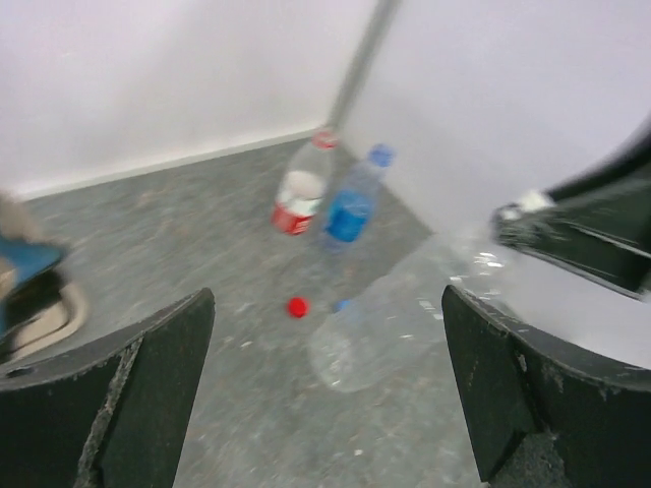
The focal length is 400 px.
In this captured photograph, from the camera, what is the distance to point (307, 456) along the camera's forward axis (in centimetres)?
48.5

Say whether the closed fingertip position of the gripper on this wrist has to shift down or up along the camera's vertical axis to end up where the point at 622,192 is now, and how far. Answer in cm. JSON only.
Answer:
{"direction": "up", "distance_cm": 4.7}

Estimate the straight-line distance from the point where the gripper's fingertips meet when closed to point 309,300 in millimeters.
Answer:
489

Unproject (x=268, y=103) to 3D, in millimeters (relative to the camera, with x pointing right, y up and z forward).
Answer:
(-129, 290, 810)

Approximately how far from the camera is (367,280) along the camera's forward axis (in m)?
0.708

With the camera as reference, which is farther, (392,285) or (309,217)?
(309,217)

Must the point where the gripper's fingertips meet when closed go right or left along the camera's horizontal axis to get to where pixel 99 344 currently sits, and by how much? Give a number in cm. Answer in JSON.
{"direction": "left", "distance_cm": 5.2}

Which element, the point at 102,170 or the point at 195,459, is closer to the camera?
the point at 195,459

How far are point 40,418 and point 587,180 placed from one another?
28.6 cm

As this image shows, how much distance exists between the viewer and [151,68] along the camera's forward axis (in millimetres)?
585

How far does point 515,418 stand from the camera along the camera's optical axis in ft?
0.298

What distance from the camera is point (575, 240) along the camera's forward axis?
225 mm

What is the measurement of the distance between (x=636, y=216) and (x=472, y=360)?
0.159 meters

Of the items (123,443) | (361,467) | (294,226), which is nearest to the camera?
(123,443)

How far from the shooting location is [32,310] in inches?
18.70

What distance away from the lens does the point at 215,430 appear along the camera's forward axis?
466 millimetres

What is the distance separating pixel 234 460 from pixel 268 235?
0.353m

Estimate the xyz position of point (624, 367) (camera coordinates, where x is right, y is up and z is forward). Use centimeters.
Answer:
(5.7, -2.4, 7.6)

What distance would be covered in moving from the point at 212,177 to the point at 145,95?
6.83 inches

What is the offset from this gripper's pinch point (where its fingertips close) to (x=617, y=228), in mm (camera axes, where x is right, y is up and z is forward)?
(157, 28, 65)

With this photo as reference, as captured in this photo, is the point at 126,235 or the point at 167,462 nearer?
the point at 167,462

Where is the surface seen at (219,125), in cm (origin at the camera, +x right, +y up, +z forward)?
(-21.6, 23.0, 76.3)

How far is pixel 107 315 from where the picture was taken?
0.504 metres

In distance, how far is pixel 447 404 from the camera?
0.604 metres

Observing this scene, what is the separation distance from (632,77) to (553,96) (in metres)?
0.108

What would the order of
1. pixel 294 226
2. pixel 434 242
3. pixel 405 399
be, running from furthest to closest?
pixel 294 226
pixel 405 399
pixel 434 242

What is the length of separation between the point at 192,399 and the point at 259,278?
50.1 cm
